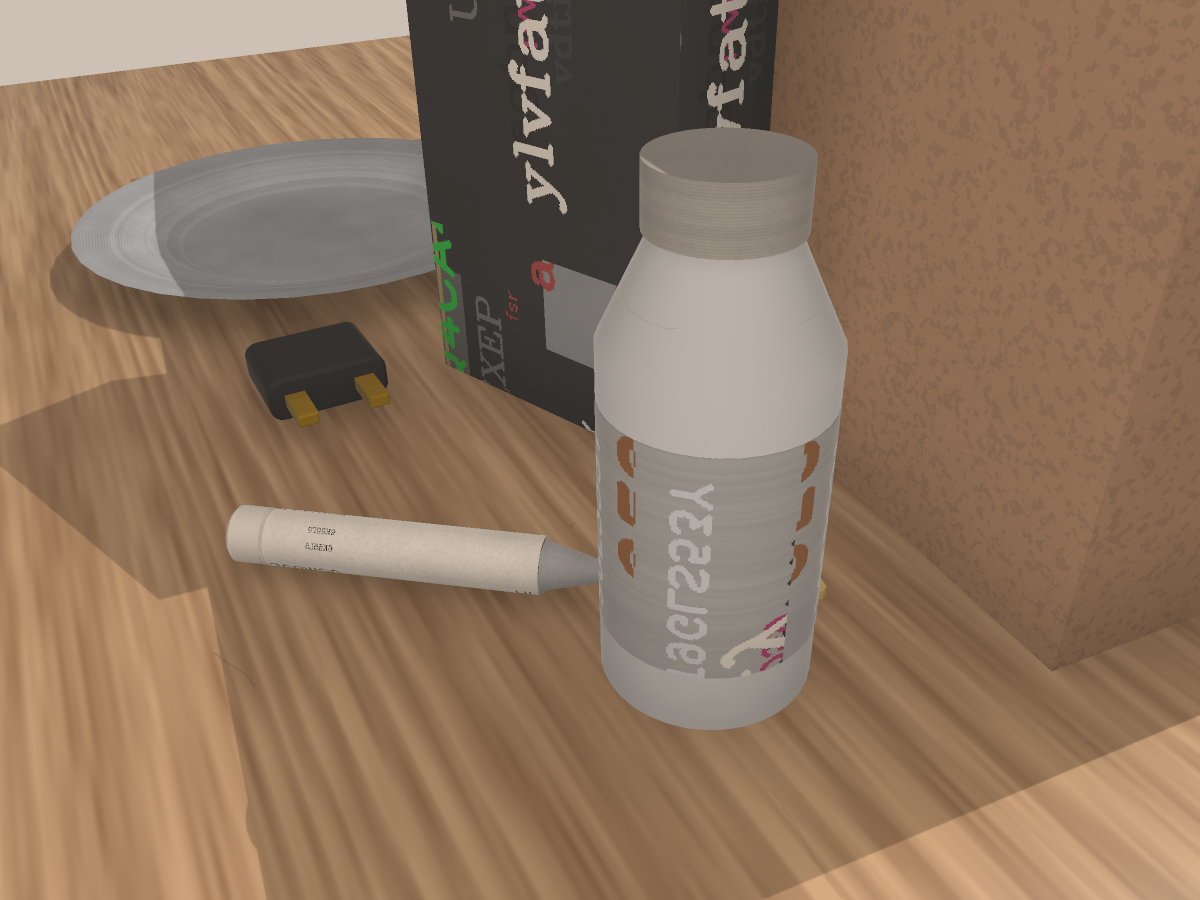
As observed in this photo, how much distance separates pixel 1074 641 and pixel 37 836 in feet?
0.708

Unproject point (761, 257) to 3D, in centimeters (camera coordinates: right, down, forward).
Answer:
(2.7, -3.2, 17.6)

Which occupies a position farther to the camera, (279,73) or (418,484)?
(279,73)

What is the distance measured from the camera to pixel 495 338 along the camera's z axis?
33.5 cm

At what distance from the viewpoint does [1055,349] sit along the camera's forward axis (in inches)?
8.38

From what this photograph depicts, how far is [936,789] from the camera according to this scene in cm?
21.0

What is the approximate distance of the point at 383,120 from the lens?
607 millimetres

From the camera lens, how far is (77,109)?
638 millimetres

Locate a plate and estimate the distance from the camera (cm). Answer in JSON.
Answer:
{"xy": [267, 222], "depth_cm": 46.4}

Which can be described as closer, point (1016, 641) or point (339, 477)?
point (1016, 641)

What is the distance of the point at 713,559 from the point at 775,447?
0.084ft

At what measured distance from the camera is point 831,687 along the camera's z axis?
9.18 inches

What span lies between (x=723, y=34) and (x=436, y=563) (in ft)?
0.468

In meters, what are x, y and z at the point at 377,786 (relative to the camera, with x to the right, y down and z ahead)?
(-0.044, 0.067, 0.213)

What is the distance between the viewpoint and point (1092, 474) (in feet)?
0.694

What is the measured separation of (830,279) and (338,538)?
0.467ft

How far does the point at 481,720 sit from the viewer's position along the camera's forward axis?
8.94 inches

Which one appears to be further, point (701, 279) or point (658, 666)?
point (658, 666)

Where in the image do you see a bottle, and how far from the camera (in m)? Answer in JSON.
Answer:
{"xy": [716, 432], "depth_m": 0.184}
